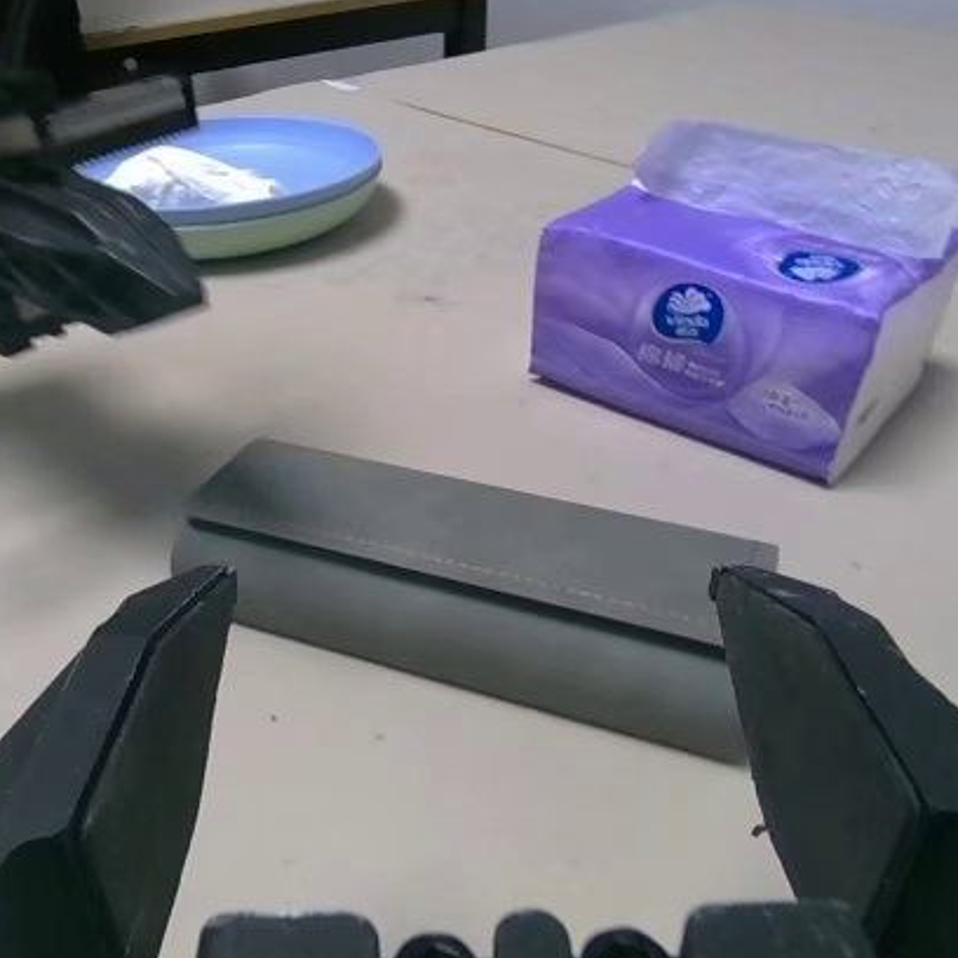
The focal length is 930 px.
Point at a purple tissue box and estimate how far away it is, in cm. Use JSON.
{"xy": [766, 339], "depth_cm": 29.1}
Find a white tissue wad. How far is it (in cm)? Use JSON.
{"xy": [881, 203], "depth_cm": 29.7}
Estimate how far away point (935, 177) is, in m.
0.285
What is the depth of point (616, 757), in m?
0.218
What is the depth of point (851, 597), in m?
0.261
